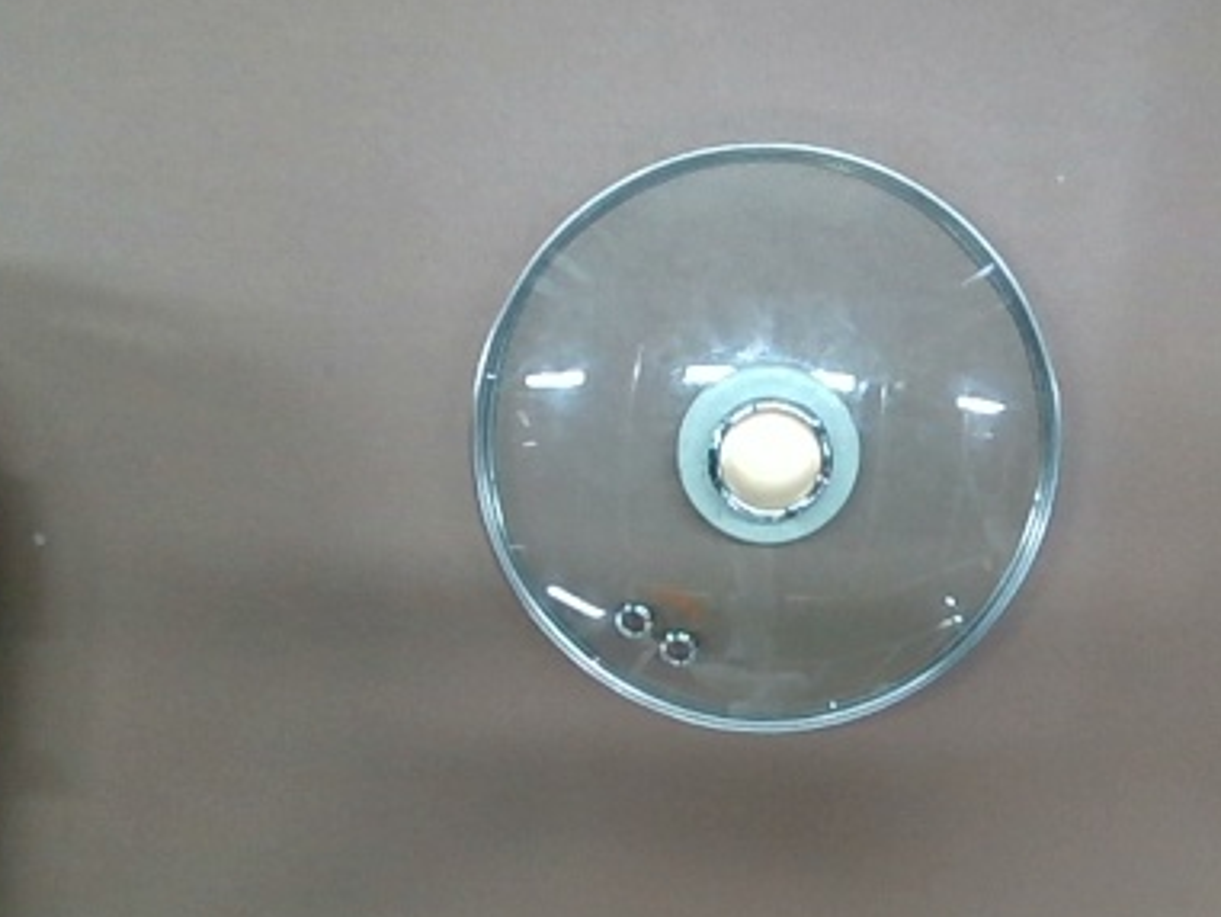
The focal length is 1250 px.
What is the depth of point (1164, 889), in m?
0.54
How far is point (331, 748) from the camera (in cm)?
51.6
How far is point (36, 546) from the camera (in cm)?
50.3
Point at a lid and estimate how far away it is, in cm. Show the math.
Location: (767, 389)
Endpoints: (765, 145), (765, 729)
Size in pixels = 729 - 145 = 584 px
Actual size ≈ 23.8 cm
Distance = focal length × actual size / size in pixels = 1250 × 23.8 / 584 = 50.9 cm
